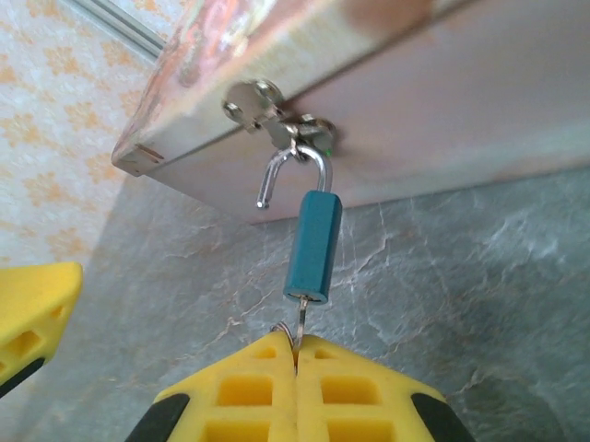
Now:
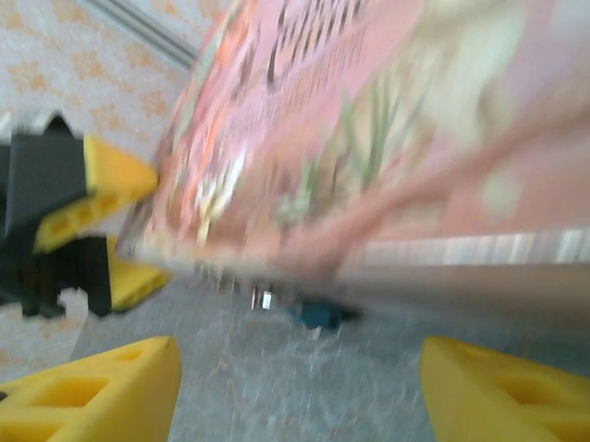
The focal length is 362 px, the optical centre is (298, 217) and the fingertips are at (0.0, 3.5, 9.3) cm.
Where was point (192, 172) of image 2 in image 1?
[211, 36]
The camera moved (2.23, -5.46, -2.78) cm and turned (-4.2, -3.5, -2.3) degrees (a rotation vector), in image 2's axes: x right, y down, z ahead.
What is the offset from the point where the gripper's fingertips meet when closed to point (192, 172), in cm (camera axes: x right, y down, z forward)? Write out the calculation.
In image 1: (211, 36)
Lens distortion: small
With the camera's turn undone = (211, 36) rotated by (4.2, 3.5, 2.3) degrees = (239, 1)
Parallax in y = 1 − 172 = -171 px
Pixels from centre = 1 − 217 = -216 px
Depth = (focal length × move down − pixels from centre × move ahead) ÷ parallax = (362 × (-5.46) − (-216) × (-2.78)) ÷ (-171) = (-1976.52 − 600.48) ÷ (-171) = -2577 ÷ (-171) = 15.1 cm
Right of the camera = (x − centre x) × depth ÷ focal length = (192 − 298) × 15.1 ÷ 362 = -4.4 cm
Down from the camera = (y − centre y) × depth ÷ focal length = (172 − 217) × 15.1 ÷ 362 = -1.9 cm
Offset = (right, down, depth) − fingertips = (-4.4, -1.9, 15.1) − (0.0, 3.5, 9.3) = (-4.4, -5.4, 5.8) cm
Would the fingertips close on that exact spot? no
